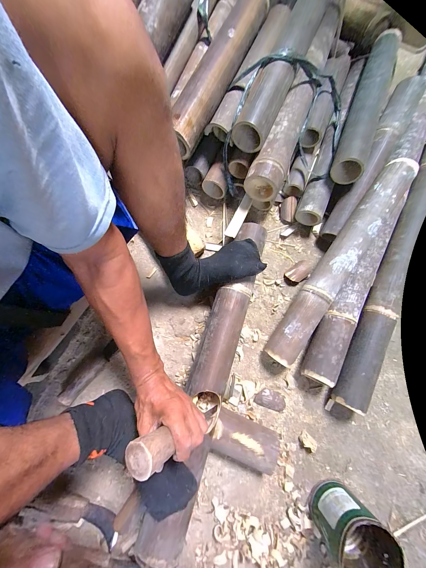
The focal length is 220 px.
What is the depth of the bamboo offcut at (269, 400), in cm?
50.3
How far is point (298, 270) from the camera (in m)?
0.56
